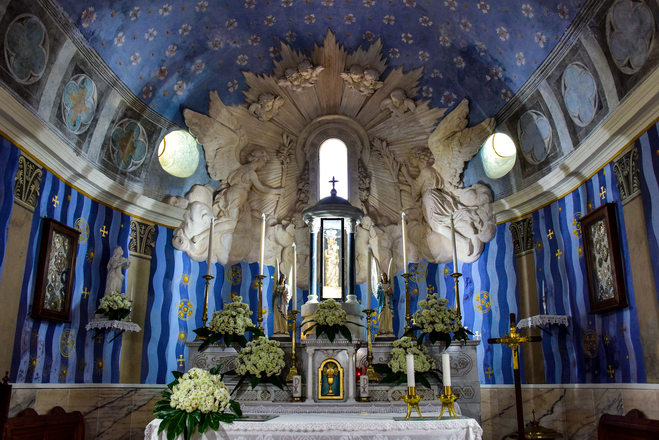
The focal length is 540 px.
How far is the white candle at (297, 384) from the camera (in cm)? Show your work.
Edge pixels: (297, 375), (297, 397)
Actual size ≈ 27.0 cm
Size in the image = 397 − 375 = 22 px
Depth = focal length × actual size ÷ size in the image = 540 × 27.0 ÷ 22 = 662.7 cm
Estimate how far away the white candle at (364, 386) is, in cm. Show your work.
Edge pixels: (363, 375), (364, 397)
Actual size ≈ 27.1 cm
Size in the image = √((364 − 363)² + (397 − 375)²) = 22 px
Depth = focal length × actual size ÷ size in the image = 540 × 27.1 ÷ 22 = 665.2 cm
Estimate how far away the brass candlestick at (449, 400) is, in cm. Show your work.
Edge pixels: (449, 385), (449, 416)
Actual size ≈ 29.0 cm
Size in the image = 416 − 385 = 31 px
Depth = focal length × actual size ÷ size in the image = 540 × 29.0 ÷ 31 = 505.2 cm
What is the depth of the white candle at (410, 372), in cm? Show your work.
Edge pixels: (409, 353), (411, 386)
Actual size ≈ 30.7 cm
Size in the image = √((411 − 409)² + (386 − 353)²) = 33 px
Depth = focal length × actual size ÷ size in the image = 540 × 30.7 ÷ 33 = 502.4 cm
